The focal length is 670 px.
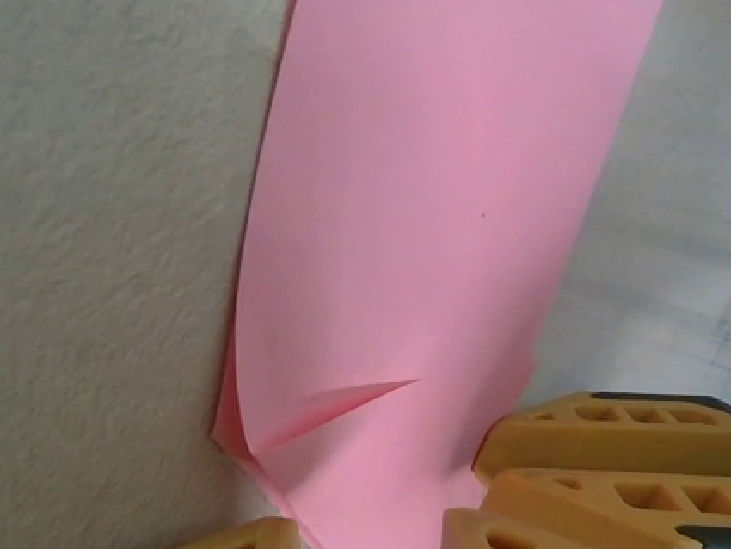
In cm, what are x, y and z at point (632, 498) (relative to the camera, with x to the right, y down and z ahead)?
(5.3, 4.5, 13.2)

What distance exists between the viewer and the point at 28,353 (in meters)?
0.061

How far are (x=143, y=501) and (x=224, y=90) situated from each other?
0.159 feet

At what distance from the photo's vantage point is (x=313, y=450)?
0.338 feet

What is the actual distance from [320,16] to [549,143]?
71 millimetres

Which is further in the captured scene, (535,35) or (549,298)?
(549,298)

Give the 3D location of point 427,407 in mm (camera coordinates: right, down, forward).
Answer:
(12, 26, 129)

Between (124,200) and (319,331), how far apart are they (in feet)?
0.124

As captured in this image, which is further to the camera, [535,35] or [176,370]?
[535,35]

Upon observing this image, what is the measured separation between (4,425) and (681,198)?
22.7cm

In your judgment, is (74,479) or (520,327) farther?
(520,327)

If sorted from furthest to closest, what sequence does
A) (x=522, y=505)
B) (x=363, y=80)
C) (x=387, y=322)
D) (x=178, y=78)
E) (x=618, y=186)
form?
(x=618, y=186)
(x=522, y=505)
(x=387, y=322)
(x=363, y=80)
(x=178, y=78)

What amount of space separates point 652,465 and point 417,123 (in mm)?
108

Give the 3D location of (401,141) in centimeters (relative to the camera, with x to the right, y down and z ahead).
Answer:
(0.5, -1.9, 9.6)

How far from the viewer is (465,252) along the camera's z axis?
0.398ft

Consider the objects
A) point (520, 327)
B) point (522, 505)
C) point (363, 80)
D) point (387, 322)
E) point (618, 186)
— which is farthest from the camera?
point (618, 186)

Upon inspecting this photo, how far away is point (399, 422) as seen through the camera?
0.123 metres

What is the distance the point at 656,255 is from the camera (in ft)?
0.759

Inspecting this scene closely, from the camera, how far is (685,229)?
0.823 feet

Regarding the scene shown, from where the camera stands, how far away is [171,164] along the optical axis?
0.067m

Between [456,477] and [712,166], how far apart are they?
0.173 m

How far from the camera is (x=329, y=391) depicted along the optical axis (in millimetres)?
102

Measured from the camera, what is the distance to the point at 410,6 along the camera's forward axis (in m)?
0.088
